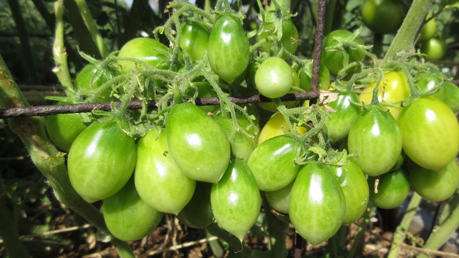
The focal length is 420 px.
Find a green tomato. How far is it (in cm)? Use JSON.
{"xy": [161, 175], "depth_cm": 21.6}
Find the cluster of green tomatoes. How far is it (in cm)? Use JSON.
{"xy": [233, 141], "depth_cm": 23.3}
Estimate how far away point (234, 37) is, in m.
0.227
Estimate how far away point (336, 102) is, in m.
0.266
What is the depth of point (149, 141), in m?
0.224
